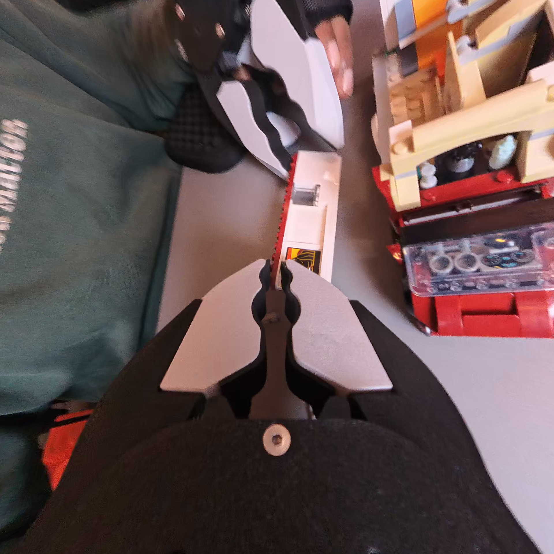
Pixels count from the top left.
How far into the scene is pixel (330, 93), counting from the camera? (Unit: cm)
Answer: Around 13.9 centimeters.
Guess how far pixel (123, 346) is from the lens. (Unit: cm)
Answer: Around 26.4 centimeters.
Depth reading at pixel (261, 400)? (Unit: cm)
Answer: Around 17.6 centimeters.
